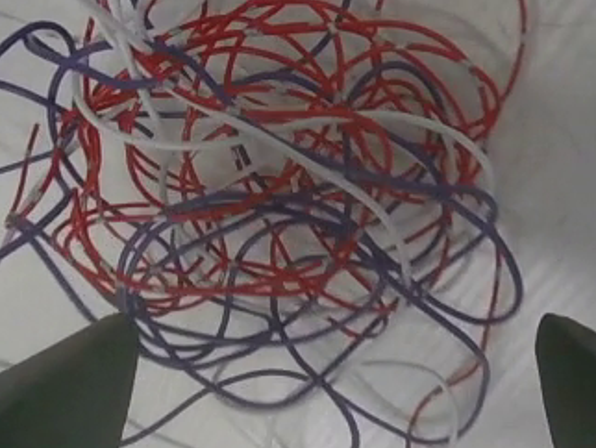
Input: How far does the surface at [78, 437] lie from the point of view of this shot (metres)?
Output: 0.121
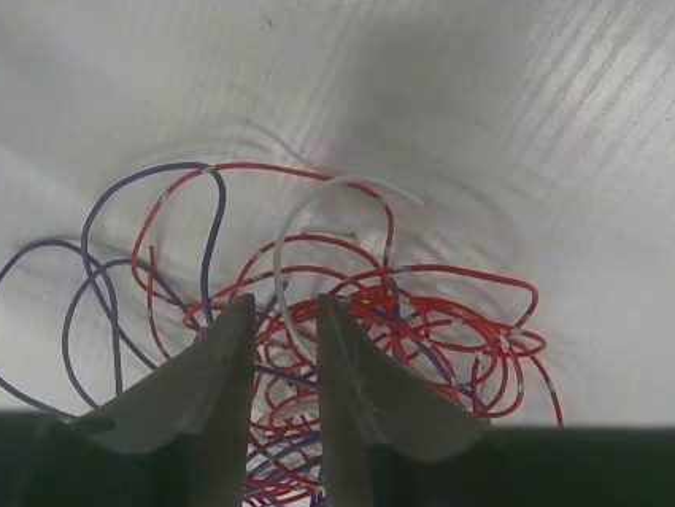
Input: How far does the surface at [499, 239] lie from the point of view of this shot (metres)?
Output: 0.171
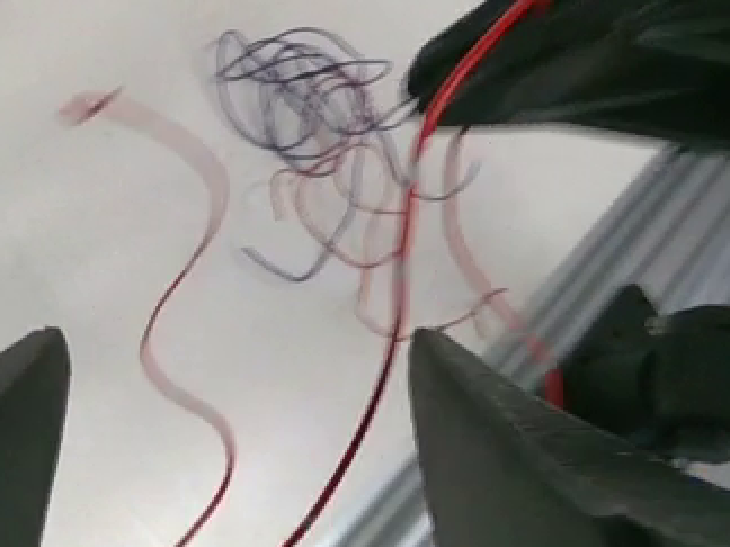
Input: How far does the surface at [505, 219] lie from the point of view of this shot (metres)?
Output: 0.649
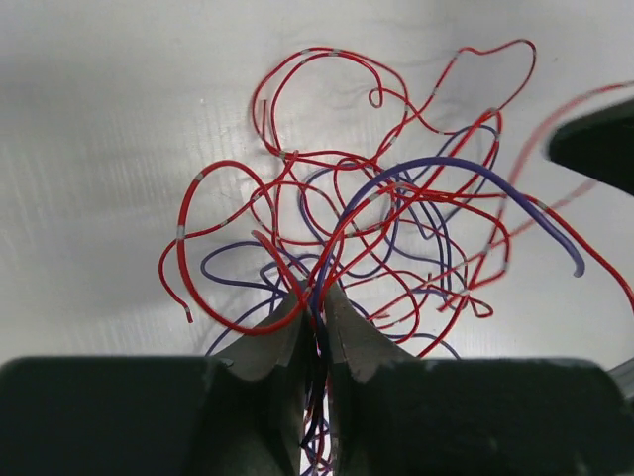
Input: How far does the surface at [397, 98] lie from the point of view of this shot (metres)?
Output: 0.202
